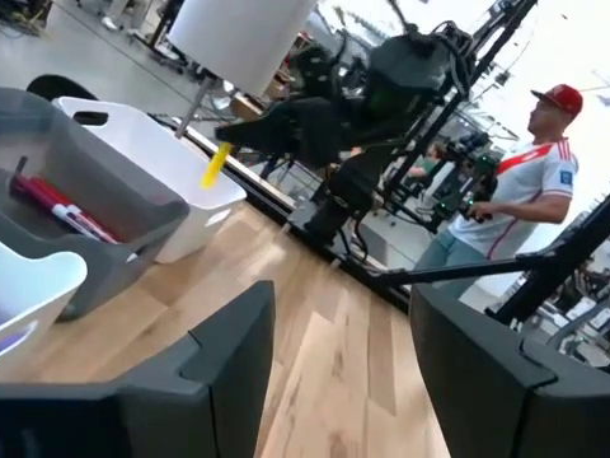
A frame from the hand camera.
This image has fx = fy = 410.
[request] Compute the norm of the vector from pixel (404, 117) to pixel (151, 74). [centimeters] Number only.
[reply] 499.6
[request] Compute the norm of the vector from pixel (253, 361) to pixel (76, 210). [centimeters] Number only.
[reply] 38.5
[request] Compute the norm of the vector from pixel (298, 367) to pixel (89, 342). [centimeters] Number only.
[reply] 20.5
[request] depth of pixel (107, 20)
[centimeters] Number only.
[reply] 507.9
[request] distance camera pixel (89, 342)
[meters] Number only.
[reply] 0.304
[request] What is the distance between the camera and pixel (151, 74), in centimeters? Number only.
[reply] 476.8
